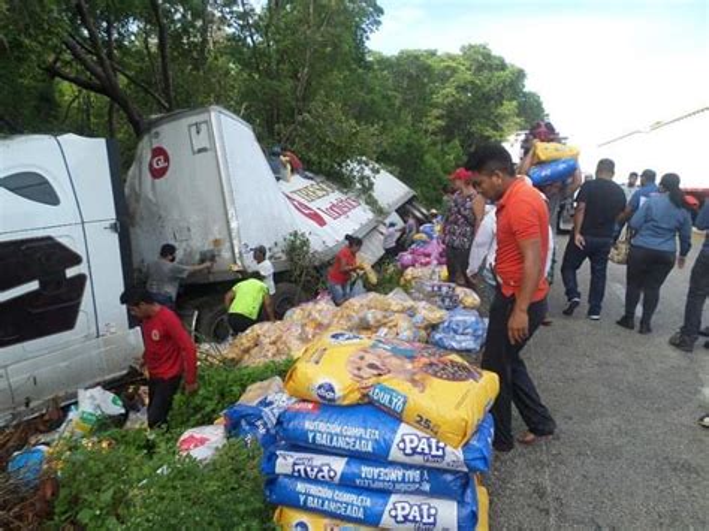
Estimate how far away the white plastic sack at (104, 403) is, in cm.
421.9
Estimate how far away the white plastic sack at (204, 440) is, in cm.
324.8
